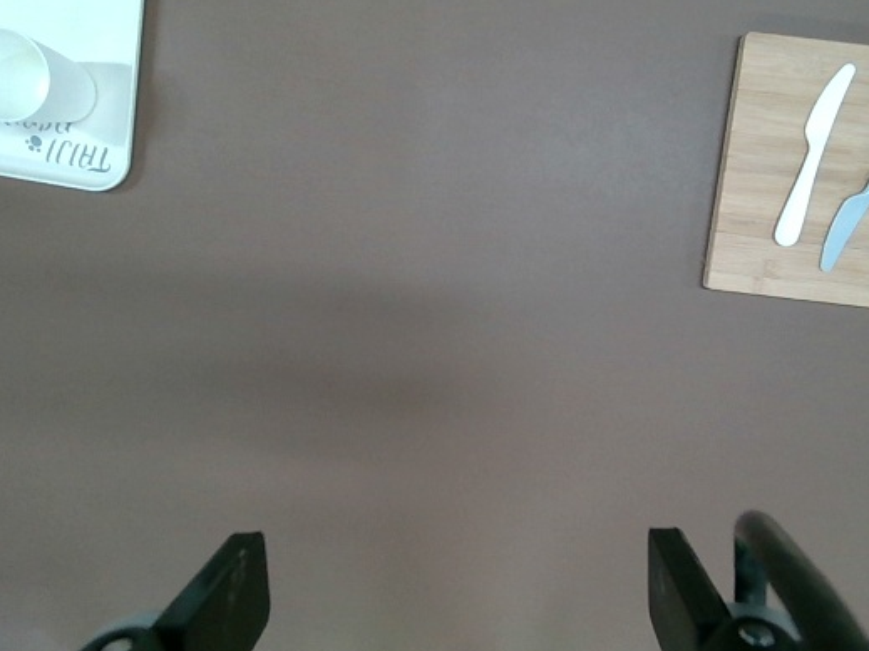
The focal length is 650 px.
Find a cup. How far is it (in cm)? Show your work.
Position in the image: (17, 79)
Opposite edges: (28, 37), (28, 119)
Size in the image = 119 - 37 = 82 px
True size ≈ 7.0 cm
Depth = focal length * true size / size in the image = 650 * 7.0 / 82 = 55.5 cm
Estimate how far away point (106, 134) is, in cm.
61.4
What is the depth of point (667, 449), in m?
0.658
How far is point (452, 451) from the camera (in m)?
0.660
